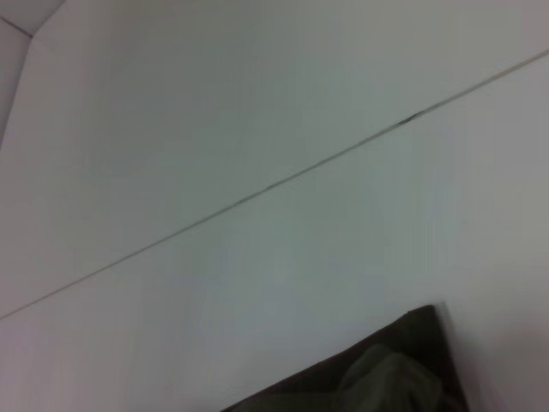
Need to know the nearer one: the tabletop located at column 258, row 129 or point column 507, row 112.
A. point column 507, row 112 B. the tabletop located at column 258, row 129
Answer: A
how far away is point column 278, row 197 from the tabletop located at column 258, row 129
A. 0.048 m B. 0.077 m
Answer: B
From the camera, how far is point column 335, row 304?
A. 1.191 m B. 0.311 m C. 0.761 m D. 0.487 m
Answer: B
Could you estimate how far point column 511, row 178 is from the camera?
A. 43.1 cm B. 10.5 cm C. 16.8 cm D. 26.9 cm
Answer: D
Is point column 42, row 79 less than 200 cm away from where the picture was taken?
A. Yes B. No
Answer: A
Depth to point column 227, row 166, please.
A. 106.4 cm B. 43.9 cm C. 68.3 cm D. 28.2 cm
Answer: B
